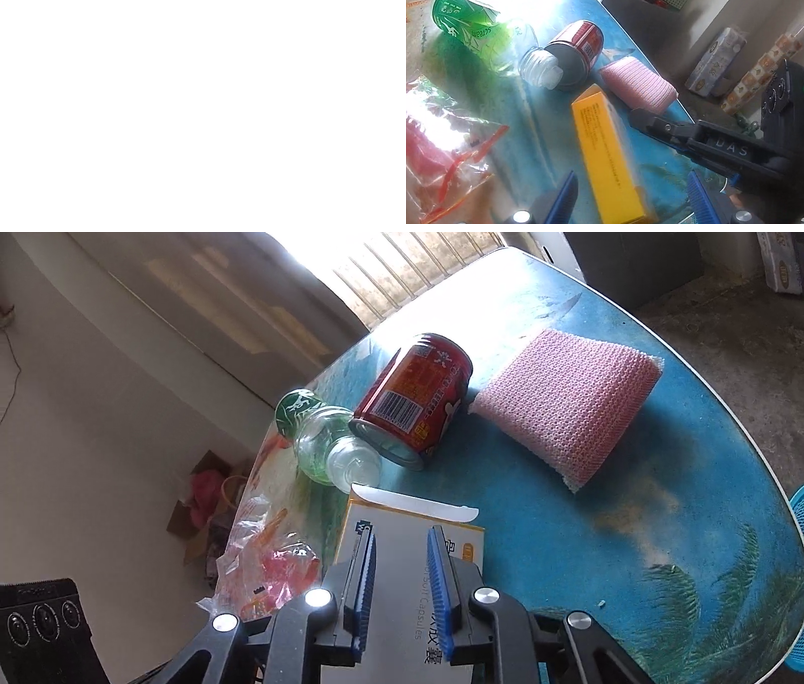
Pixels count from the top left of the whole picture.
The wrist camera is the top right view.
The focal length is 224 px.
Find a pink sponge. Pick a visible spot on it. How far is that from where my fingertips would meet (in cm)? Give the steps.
Where the fingertips would meet: at (633, 178), depth: about 13.1 cm
Pink sponge: at (639, 88), depth: about 30.5 cm
Forward = object depth - fingertip depth = 30.5 - 13.1 = 17.4 cm
Right of the fingertips: about 0.8 cm
Down from the fingertips: about -7.8 cm
Distance = sqrt(forward^2 + right^2 + down^2) = sqrt(17.4^2 + 0.8^2 + (-7.8)^2) = 19.1 cm
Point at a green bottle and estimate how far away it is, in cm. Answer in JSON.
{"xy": [470, 22], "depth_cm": 18.5}
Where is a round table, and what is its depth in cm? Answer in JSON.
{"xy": [546, 113], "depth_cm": 23.7}
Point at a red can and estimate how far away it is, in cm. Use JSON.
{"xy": [578, 47], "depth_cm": 23.4}
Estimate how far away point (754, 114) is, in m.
1.63
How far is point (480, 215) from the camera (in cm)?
13.6
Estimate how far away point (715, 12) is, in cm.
121.4
